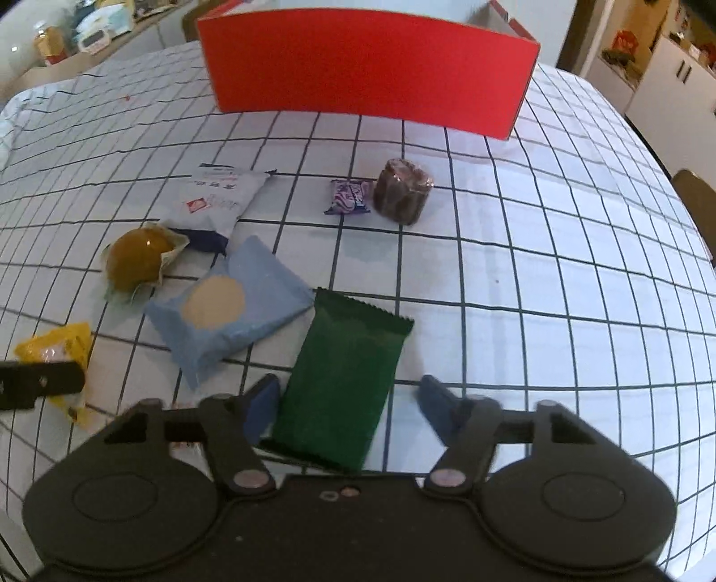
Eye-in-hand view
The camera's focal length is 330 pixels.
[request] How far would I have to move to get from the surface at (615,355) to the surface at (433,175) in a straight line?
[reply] Looks like 18.7 cm.
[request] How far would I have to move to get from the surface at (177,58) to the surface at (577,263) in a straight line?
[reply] Looks like 59.6 cm.
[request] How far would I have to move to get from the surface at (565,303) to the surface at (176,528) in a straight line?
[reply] Looks like 22.8 cm.
